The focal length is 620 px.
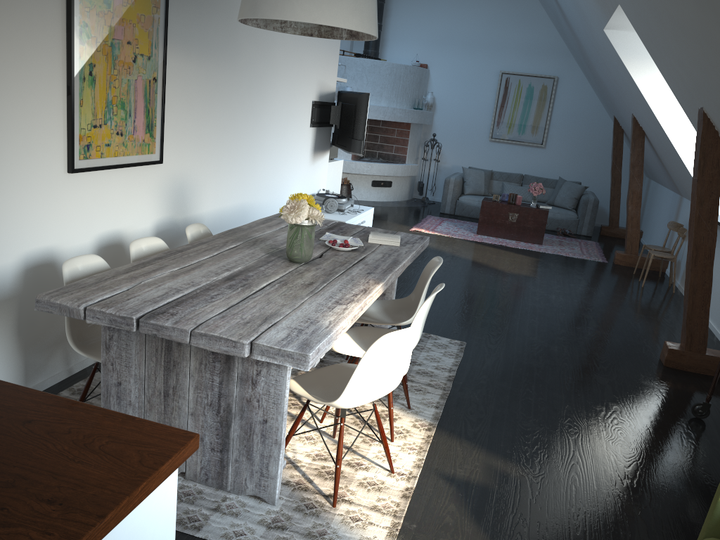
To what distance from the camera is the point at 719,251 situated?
589 cm

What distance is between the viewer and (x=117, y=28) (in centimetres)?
329

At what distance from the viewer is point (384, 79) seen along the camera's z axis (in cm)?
1030

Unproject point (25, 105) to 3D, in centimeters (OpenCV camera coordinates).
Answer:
(-152, -75, 284)

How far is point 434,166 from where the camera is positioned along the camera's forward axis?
445 inches

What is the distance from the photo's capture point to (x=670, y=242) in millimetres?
7925

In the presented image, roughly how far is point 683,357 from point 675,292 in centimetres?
261

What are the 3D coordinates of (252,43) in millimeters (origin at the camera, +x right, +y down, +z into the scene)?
(-834, -1748, 4821)

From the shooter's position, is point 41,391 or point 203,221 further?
point 203,221

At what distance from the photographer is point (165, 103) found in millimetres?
3875

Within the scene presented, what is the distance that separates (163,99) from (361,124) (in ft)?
9.27

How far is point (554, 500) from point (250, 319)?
5.31 feet

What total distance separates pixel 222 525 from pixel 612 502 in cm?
176

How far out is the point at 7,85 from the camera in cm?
273

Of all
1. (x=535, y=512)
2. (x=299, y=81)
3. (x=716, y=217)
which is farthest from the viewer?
(x=299, y=81)

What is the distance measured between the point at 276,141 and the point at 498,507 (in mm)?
3851

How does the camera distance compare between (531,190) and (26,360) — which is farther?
(531,190)

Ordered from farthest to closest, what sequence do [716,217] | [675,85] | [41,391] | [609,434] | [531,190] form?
1. [531,190]
2. [675,85]
3. [716,217]
4. [609,434]
5. [41,391]

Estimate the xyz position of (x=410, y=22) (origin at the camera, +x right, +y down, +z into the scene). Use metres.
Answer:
(0.90, -4.37, 11.03)

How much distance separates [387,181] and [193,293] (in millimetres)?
8432

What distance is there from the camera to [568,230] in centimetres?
963

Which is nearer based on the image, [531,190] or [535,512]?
[535,512]

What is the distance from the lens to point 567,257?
8044mm
